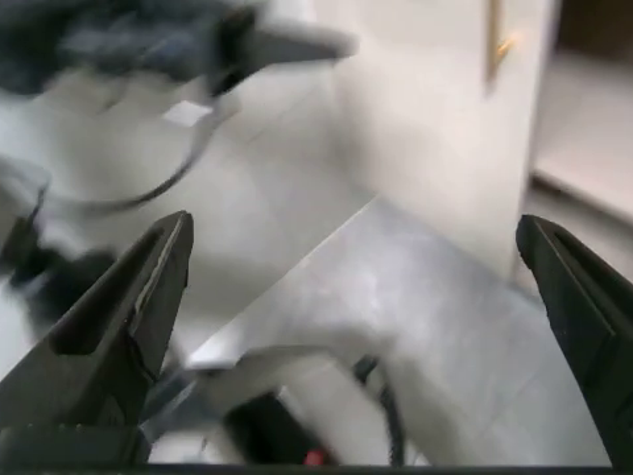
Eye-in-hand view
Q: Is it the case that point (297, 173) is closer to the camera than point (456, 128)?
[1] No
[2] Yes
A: [1] No
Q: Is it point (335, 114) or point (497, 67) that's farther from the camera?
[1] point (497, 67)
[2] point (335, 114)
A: [2] point (335, 114)
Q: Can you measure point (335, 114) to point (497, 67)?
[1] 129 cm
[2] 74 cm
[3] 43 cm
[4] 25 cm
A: [3] 43 cm
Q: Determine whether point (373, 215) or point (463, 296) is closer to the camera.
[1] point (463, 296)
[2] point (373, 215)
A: [1] point (463, 296)
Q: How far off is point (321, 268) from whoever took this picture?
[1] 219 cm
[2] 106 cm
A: [2] 106 cm
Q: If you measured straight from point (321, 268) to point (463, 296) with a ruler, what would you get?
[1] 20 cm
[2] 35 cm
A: [2] 35 cm
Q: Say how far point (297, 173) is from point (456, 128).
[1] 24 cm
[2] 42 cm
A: [2] 42 cm
